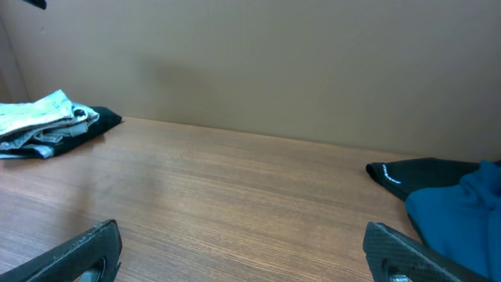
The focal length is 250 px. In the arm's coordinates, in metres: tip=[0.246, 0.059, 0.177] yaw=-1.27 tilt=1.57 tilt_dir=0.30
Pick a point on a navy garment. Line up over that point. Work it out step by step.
Navy garment: pixel (462, 211)
Spot straight below the gripper: below the picture
Offset right in the picture ≈ 0.307 m
Offset up in the picture ≈ 0.216 m
Picture right, in the arm's axes = (cos(yaw), sin(yaw)) = (cos(-1.27), sin(-1.27)) = (0.296, -0.955)
Picture up, in the arm's axes = (-sin(yaw), cos(yaw)) = (0.955, 0.296)
Move = offset right × picture right + offset up × picture up = 0.307 × (0.296, -0.955) + 0.216 × (0.955, 0.296) = (0.297, -0.229) m
Target = tip + move = (0.246, 0.059) + (0.297, -0.229) = (0.543, -0.170) m
Length of the move = √(0.297² + (-0.229)²) = 0.375 m
Lined up already (within 0.02 m)? 0.375 ≥ 0.02, so no
